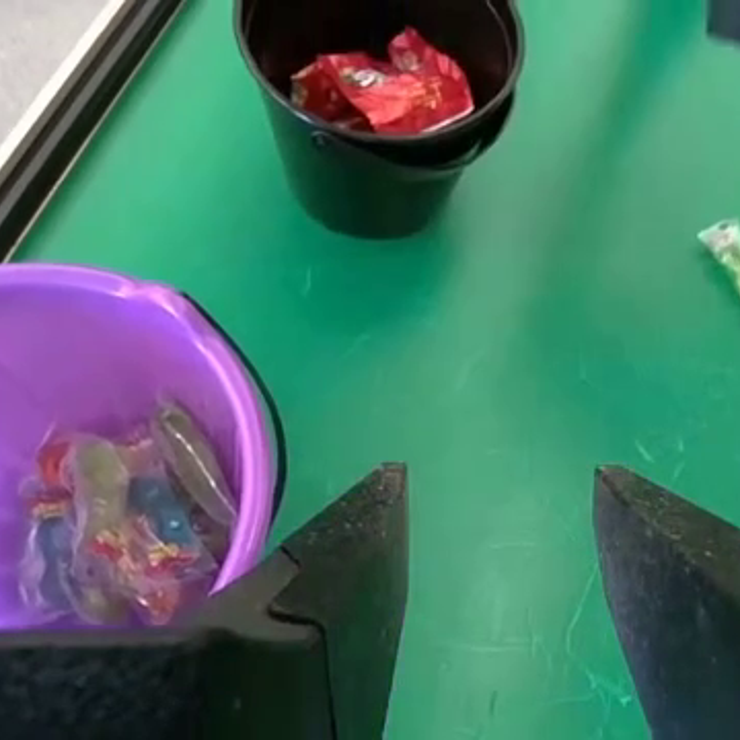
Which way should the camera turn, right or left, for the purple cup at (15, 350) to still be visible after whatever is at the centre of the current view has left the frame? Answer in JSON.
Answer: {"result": "left"}
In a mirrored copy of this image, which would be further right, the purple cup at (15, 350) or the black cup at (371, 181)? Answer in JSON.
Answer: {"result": "the purple cup"}
